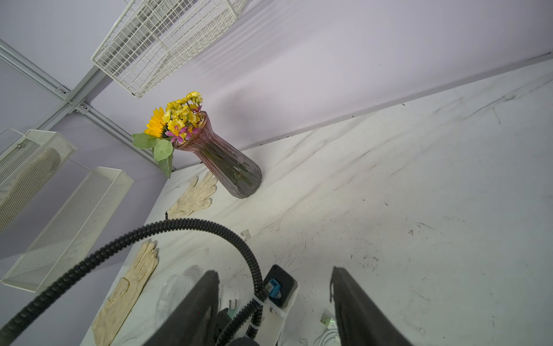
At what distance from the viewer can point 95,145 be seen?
69.9cm

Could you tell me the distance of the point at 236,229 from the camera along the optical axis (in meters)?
0.48

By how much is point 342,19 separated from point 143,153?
842 millimetres

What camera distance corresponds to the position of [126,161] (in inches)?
30.50

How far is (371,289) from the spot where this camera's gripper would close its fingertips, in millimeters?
262

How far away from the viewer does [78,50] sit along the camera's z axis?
0.52 meters

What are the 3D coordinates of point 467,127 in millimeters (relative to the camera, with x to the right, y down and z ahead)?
(335, -66, 333)

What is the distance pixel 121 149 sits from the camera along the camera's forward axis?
0.77 meters

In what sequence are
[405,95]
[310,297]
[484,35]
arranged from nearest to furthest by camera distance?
[310,297] < [484,35] < [405,95]

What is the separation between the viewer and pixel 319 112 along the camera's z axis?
52.6 cm

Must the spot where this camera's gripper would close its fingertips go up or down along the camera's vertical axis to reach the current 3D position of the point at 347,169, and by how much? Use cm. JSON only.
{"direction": "up", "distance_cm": 4.9}

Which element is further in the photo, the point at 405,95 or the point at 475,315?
the point at 405,95

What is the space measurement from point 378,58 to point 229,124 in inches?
16.97

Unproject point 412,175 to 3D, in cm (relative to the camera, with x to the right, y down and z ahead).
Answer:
(24.3, 1.0, 33.9)

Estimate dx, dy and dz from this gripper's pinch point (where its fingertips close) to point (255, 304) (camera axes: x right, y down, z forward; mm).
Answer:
(-18, 75, 97)

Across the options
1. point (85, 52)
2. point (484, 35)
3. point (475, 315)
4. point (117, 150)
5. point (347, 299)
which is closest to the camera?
point (347, 299)

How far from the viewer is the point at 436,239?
0.903 ft

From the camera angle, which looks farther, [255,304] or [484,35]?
[484,35]

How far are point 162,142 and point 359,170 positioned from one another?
40.6 cm

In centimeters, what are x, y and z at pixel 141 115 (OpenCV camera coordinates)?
(-46.0, -17.5, 68.1)

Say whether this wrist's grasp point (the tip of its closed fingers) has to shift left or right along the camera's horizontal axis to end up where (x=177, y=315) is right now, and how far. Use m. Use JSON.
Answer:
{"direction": "left", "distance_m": 0.034}

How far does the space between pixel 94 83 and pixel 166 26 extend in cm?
34.9

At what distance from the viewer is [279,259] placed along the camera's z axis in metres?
0.38

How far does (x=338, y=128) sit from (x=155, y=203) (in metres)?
0.75

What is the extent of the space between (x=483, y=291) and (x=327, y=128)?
0.38 metres

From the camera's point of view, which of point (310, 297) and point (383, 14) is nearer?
point (310, 297)

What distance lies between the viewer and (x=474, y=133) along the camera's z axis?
32.3 cm
